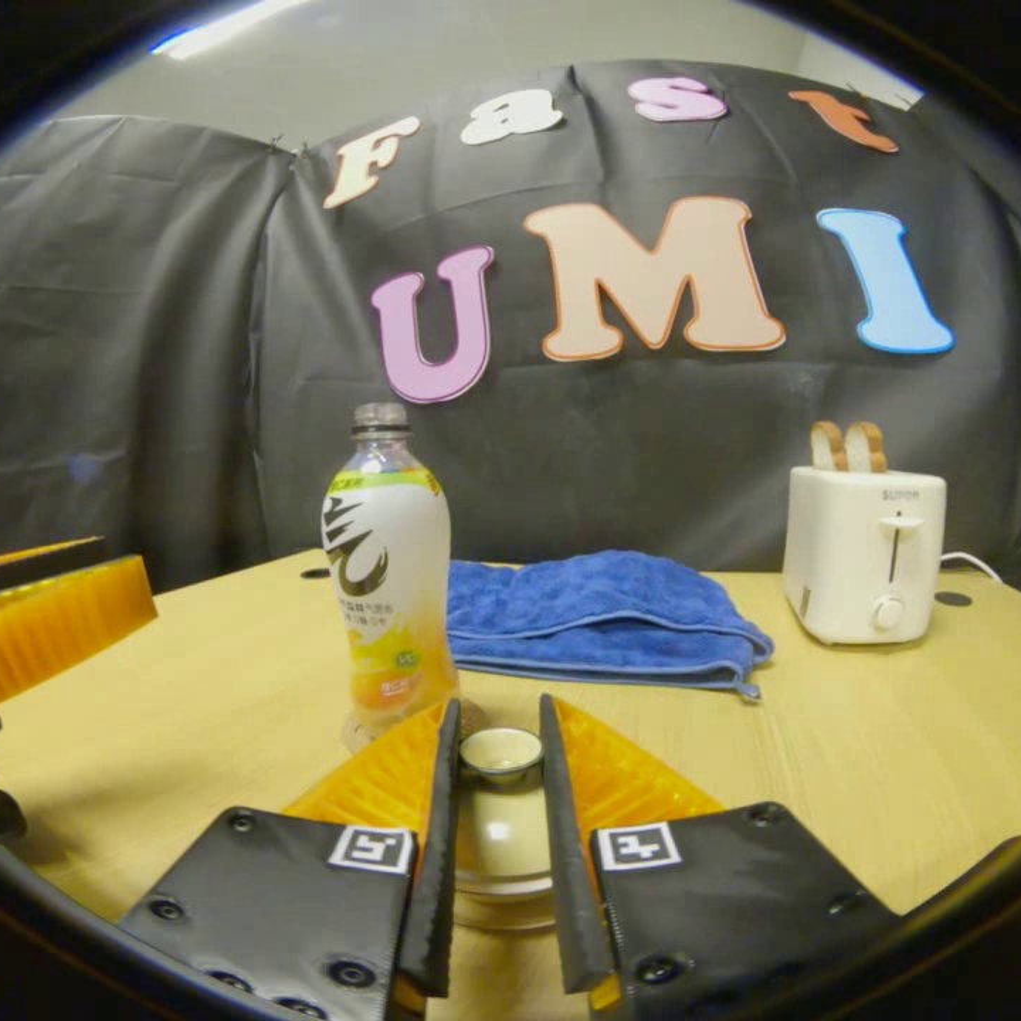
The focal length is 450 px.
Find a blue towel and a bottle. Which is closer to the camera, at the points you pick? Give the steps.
Blue towel: at (613, 618), depth ≈ 35.1 cm
Bottle: at (386, 529), depth ≈ 20.0 cm
Compare the depths: 20.0 < 35.1
Answer: bottle
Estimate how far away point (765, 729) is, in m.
0.226
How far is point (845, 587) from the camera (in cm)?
29.9
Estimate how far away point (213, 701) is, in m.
0.270
